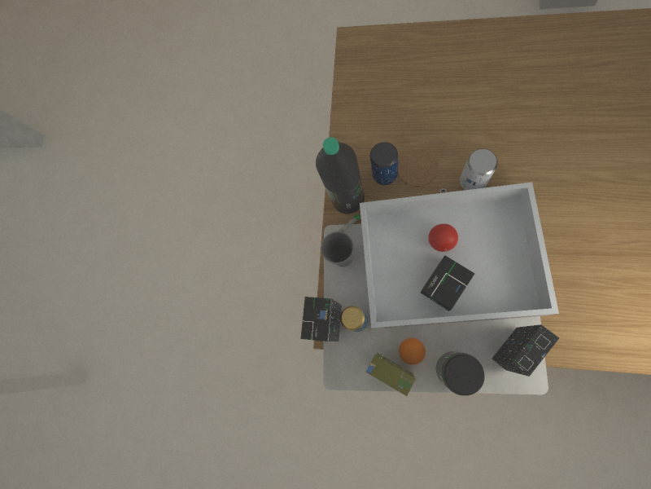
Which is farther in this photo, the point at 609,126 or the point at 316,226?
the point at 316,226

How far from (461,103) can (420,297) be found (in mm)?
532

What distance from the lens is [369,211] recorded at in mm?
1037

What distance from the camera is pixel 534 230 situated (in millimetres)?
935

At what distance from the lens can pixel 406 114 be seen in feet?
3.67

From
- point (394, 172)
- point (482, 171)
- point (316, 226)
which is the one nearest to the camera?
point (482, 171)

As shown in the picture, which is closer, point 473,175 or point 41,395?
point 473,175

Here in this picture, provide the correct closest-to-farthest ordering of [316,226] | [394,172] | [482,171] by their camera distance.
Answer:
[482,171] → [394,172] → [316,226]

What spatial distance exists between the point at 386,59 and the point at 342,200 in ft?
1.57

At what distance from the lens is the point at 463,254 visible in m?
1.01

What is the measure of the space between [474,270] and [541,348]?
10.14 inches

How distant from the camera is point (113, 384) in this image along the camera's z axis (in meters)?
1.84

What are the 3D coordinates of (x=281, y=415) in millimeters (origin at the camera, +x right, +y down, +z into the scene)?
(-179, 702, 1693)

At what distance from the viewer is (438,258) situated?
101.5 cm

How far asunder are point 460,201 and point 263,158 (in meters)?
1.19

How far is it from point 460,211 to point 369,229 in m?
0.23

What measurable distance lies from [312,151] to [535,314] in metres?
1.31

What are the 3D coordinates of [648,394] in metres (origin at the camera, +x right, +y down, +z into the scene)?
(1.180, 0.545, 1.500)

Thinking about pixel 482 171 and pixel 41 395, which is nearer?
pixel 482 171

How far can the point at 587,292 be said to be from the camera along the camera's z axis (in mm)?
946

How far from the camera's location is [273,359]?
175.0cm

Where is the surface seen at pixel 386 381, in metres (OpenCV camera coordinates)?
(0.119, 0.270, 0.810)

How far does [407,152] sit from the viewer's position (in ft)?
3.58
